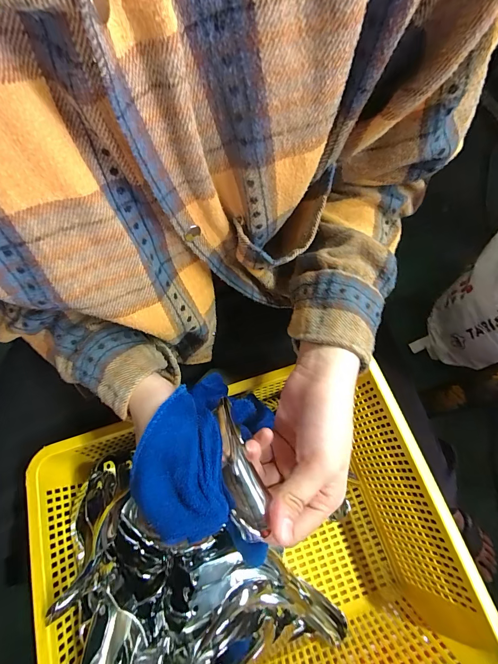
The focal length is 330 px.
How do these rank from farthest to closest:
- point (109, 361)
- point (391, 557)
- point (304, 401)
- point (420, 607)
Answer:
point (391, 557), point (420, 607), point (109, 361), point (304, 401)

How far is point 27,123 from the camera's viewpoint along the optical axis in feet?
0.526

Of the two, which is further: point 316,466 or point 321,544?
point 321,544

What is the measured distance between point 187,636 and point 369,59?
474mm

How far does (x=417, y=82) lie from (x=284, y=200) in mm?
101

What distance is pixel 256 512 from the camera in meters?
0.230

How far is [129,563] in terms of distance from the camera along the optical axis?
32.2cm

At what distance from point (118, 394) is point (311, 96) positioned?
0.241 metres

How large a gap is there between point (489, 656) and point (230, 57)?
48.1cm

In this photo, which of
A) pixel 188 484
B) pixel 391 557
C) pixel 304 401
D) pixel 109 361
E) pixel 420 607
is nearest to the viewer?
pixel 188 484

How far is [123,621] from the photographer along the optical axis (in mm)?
311

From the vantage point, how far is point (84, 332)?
0.946 ft

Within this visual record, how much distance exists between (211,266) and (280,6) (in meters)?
0.174

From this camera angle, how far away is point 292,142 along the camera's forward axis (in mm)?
199

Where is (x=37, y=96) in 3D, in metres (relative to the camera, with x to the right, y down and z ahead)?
(-0.104, -0.116, 0.161)

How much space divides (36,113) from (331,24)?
148 millimetres

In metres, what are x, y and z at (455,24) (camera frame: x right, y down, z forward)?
(0.104, -0.155, 0.165)

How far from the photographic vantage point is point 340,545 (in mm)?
411

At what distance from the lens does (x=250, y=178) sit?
215mm

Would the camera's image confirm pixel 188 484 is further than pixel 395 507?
No

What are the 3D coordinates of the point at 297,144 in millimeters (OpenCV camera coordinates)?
(30, -115, 201)

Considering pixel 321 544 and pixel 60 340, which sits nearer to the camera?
pixel 60 340

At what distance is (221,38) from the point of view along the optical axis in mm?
157
